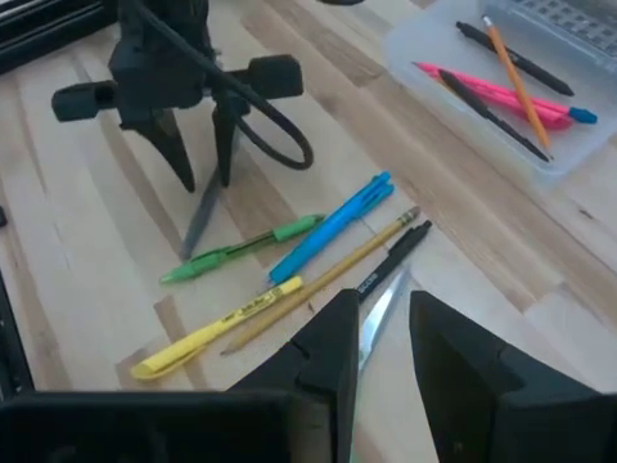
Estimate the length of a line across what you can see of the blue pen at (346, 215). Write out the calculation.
True size ≈ 13.2 cm
Endpoints: (270, 280), (390, 179)
Size in pixels = sqrt((390 - 270)^2 + (280 - 179)^2) = 157 px
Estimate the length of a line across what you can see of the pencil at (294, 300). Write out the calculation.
True size ≈ 19.0 cm
Endpoints: (221, 353), (418, 211)
Size in pixels = sqrt((418 - 221)^2 + (353 - 211)^2) = 243 px
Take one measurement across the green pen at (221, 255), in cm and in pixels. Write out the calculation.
True size ≈ 14.2 cm
Endpoints: (159, 281), (322, 215)
Size in pixels = sqrt((322 - 159)^2 + (281 - 215)^2) = 176 px
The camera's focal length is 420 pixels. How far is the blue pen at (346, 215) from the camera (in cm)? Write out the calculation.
Depth = focal length * true size / size in pixels = 420 * 13.2 / 157 = 35.3 cm
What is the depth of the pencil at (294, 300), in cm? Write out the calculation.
Depth = focal length * true size / size in pixels = 420 * 19.0 / 243 = 32.8 cm
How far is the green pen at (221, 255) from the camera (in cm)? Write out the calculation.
Depth = focal length * true size / size in pixels = 420 * 14.2 / 176 = 33.9 cm
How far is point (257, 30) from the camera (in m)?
0.485
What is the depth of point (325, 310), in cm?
9.2
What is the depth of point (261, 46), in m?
0.470
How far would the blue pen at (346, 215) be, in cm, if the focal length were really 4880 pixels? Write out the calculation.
Depth = focal length * true size / size in pixels = 4880 * 13.2 / 157 = 410.3 cm
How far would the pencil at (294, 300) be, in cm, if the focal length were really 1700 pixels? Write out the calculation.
Depth = focal length * true size / size in pixels = 1700 * 19.0 / 243 = 132.9 cm
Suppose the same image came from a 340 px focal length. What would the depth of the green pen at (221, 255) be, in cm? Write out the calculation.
Depth = focal length * true size / size in pixels = 340 * 14.2 / 176 = 27.4 cm
